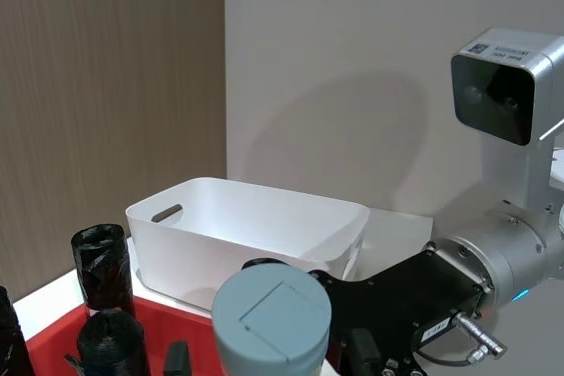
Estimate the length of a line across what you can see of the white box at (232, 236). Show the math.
True span ≈ 32.4 cm
Opposite edges: (137, 258), (366, 207)
Span in the image = sqrt((366 - 137)^2 + (258 - 207)^2) = 235 px
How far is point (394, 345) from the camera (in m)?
0.197
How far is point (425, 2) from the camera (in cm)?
68.0
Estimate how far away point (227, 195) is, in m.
0.655
